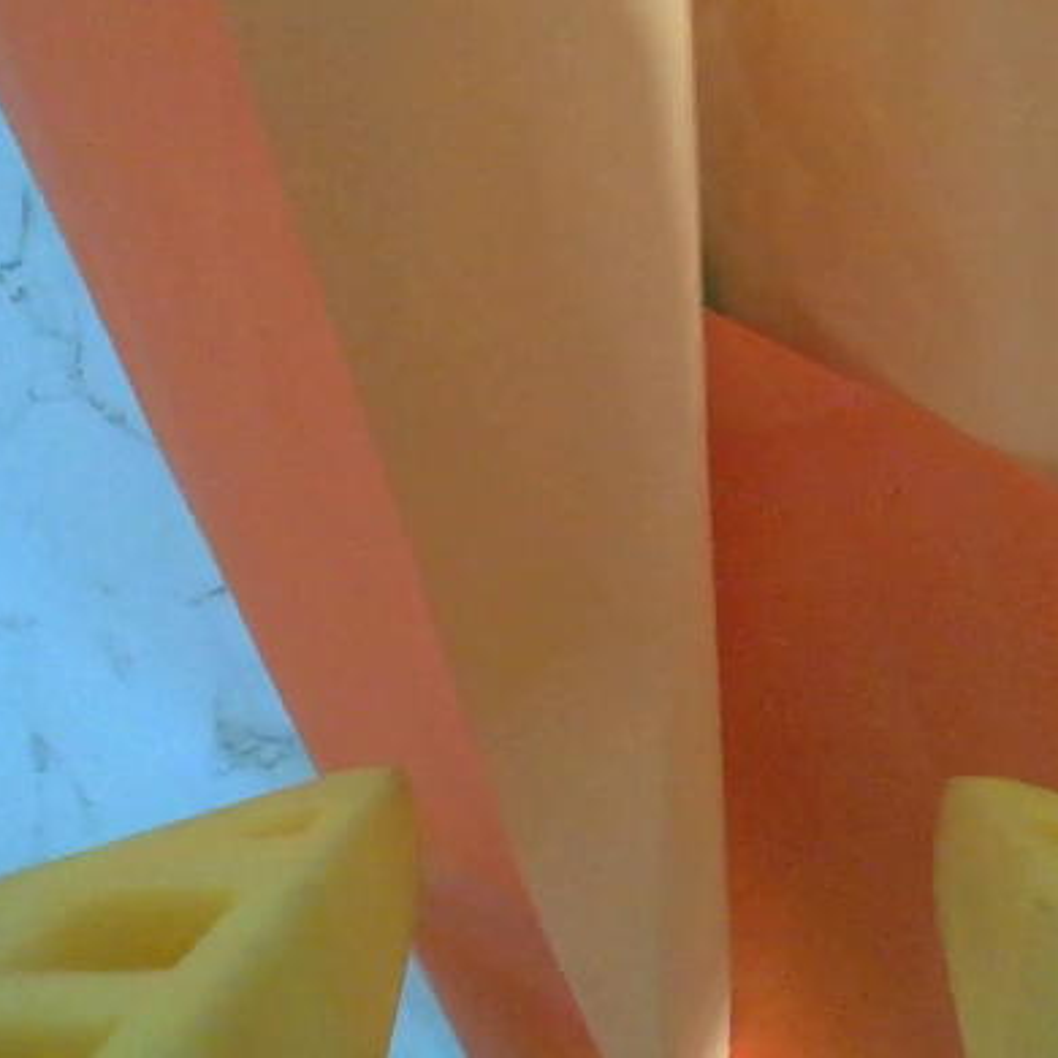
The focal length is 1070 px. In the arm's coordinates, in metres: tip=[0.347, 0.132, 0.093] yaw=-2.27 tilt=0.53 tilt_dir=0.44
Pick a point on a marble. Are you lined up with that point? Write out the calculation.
Marble: at (36, 679)
Where the gripper would land: (928, 554)
Offset right in the picture ~ -0.242 m
Offset up in the picture ~ -0.078 m
Picture right, in the arm's axes = (cos(yaw), sin(yaw)) = (cos(-2.27), sin(-2.27)) = (-0.644, -0.765)
Picture up, in the arm's axes = (-sin(yaw), cos(yaw)) = (0.765, -0.644)
Move = offset right * picture right + offset up * picture up = -0.242 * (-0.644, -0.765) + (-0.078) * (0.765, -0.644) = (0.096, 0.235) m
Target = tip + move = (0.347, 0.132) + (0.096, 0.235) = (0.443, 0.367) m
Distance to move = sqrt(0.096**2 + 0.235**2) = 0.254 m
Lined up (within 0.02 m)? 0.254 >= 0.02, so no
